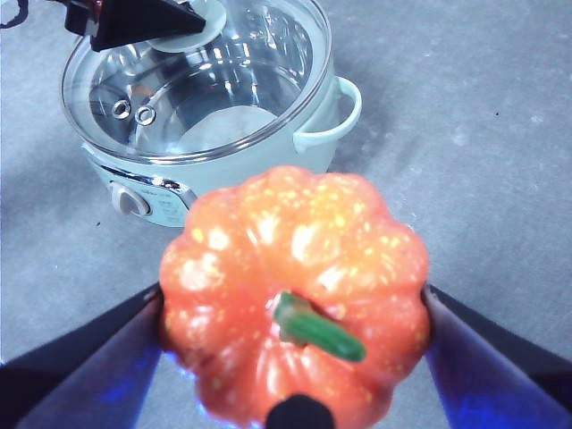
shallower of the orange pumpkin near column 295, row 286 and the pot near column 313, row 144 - the orange pumpkin
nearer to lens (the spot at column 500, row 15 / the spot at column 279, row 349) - the spot at column 279, row 349
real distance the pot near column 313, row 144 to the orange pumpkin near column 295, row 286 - 24.0cm
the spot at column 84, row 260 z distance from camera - 42.5cm
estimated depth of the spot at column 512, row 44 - 52.2cm
